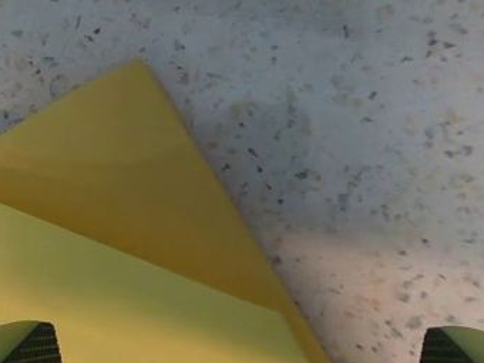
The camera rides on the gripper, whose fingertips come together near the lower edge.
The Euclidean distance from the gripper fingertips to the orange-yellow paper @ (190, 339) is 27 mm.
